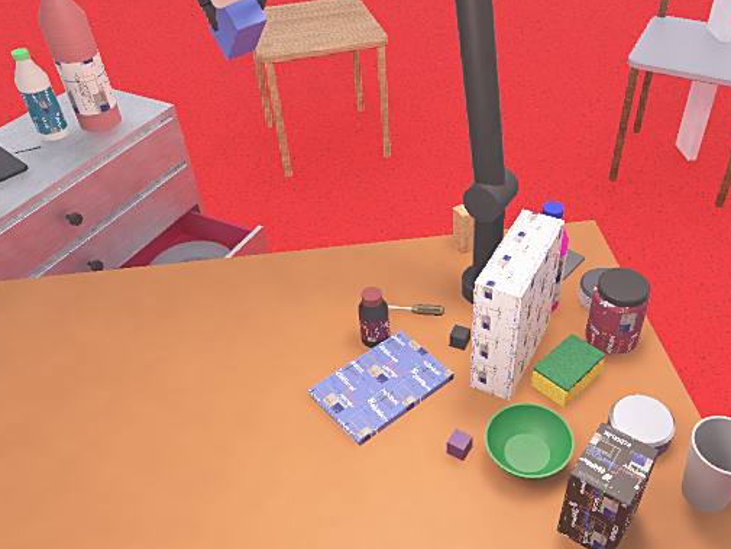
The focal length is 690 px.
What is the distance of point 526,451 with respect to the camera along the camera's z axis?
0.876m

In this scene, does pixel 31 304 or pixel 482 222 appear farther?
pixel 31 304

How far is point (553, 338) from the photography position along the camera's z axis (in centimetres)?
102.7

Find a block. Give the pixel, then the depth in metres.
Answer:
(239, 26), 1.051 metres

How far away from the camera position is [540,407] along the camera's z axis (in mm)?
890

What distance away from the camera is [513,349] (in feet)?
2.876

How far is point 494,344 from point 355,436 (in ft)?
0.723

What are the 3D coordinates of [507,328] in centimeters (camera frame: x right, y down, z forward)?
(18.0, 6.8, 85.8)

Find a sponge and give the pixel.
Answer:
(568, 370)

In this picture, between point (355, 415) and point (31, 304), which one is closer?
point (355, 415)

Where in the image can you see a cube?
(459, 445)

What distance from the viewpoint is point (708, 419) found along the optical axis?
2.532ft

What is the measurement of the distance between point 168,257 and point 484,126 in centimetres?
114.8

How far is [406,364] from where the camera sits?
0.996 metres

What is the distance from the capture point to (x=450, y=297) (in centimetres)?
111.1

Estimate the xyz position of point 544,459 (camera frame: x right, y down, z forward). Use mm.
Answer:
(232, 240, 864)

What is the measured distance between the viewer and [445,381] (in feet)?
3.187

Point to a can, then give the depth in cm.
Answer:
(643,420), 85.8 cm

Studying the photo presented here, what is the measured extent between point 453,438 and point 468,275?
0.307 m

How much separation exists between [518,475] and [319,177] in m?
1.897
